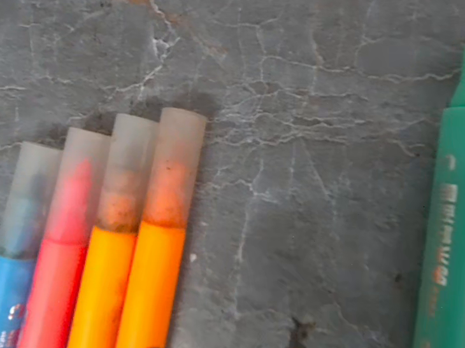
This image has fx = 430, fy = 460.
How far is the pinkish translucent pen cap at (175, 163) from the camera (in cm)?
12.9
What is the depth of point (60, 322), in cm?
13.8
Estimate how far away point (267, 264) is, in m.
0.141
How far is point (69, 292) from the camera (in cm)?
13.9
